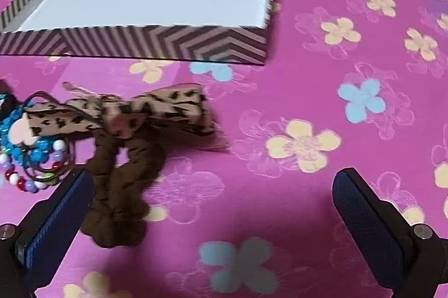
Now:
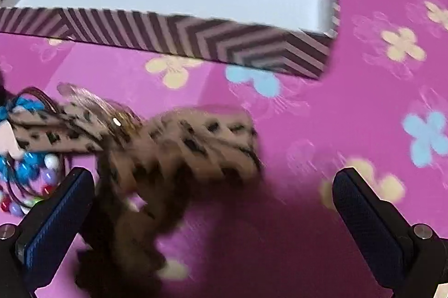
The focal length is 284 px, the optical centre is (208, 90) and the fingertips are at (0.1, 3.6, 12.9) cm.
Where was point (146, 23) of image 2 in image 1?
[126, 35]
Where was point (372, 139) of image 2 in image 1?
[310, 105]
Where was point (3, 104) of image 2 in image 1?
[15, 108]
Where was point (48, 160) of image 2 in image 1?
[56, 144]
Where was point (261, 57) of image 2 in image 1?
[215, 52]
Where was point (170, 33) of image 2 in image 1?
[145, 41]
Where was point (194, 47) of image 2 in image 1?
[165, 51]
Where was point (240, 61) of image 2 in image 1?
[200, 57]
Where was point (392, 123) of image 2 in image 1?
[328, 92]
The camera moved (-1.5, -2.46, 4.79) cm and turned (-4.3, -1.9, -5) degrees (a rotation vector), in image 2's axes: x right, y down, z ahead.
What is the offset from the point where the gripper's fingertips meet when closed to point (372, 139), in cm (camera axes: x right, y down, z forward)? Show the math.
In image 1: (310, 105)
Lens distortion: too large to triangulate
Depth by eye ~ 13.6 cm
Right of the camera ~ 9.0 cm
Down from the camera ~ 2.7 cm
From the fingertips = (right, down, depth) - fingertips = (9.0, 2.7, 13.6) - (0.1, 3.6, 12.9) = (8.9, -0.9, 0.7) cm
Between the fingers? no
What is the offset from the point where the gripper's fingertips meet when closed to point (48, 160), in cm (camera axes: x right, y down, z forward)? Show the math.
In image 1: (56, 144)
Lens distortion: too large to triangulate
Depth by eye ~ 14.0 cm
Right of the camera ~ -9.2 cm
Down from the camera ~ 4.0 cm
From the fingertips = (right, down, depth) - fingertips = (-9.2, 4.0, 14.0) - (0.1, 3.6, 12.9) = (-9.3, 0.4, 1.1) cm
Between the fingers? no
